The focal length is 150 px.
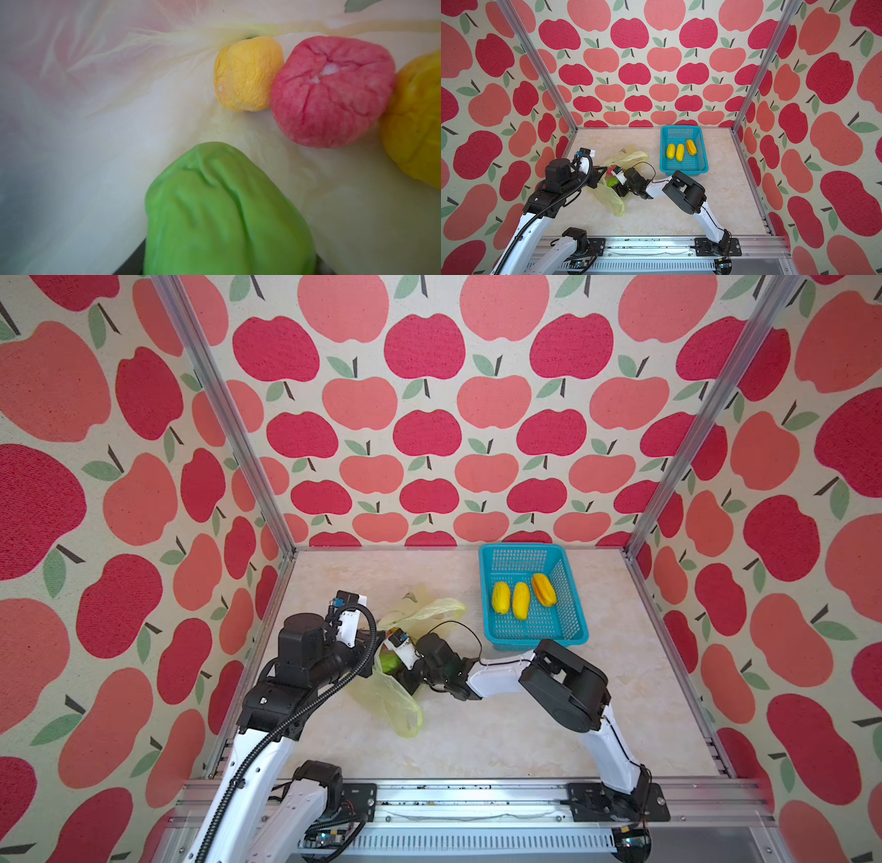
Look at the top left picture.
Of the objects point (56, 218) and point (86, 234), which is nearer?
point (86, 234)

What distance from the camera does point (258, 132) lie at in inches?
5.90

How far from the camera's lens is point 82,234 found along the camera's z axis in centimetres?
16.0

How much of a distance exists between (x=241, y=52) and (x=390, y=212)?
0.460 ft

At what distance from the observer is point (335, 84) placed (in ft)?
0.271

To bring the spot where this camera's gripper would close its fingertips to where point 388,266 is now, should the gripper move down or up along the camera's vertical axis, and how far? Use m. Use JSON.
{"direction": "down", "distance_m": 0.018}

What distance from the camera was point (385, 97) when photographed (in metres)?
0.077

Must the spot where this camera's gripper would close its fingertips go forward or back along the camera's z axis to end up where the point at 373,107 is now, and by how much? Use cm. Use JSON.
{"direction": "back", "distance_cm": 1.8}

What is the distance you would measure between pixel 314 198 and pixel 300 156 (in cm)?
3.1

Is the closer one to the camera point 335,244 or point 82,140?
point 335,244

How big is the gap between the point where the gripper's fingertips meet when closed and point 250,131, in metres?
0.083

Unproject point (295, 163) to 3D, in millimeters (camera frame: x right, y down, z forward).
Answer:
(61, 23, 126)

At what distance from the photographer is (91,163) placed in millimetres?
210

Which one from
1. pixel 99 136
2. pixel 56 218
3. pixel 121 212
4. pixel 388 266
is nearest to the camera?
pixel 388 266

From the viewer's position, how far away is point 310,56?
9.3 centimetres

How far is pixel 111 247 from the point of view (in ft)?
0.469

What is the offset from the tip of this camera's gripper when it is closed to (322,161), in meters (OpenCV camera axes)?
(0.079, -0.030, 0.026)

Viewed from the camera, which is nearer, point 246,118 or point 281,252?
point 281,252

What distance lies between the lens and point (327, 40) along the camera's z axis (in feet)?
0.301

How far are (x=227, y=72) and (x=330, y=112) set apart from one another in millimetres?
80

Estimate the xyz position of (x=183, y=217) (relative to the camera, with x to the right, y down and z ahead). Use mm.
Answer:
(-16, 33, 64)

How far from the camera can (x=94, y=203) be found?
175 millimetres

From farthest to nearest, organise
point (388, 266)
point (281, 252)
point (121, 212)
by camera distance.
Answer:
point (121, 212) → point (388, 266) → point (281, 252)

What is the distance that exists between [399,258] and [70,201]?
0.988 ft

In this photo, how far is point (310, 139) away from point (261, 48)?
0.073 metres

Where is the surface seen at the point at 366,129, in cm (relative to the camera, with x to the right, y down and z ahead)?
(7.7, -0.2, 8.1)

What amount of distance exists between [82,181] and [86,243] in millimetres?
77
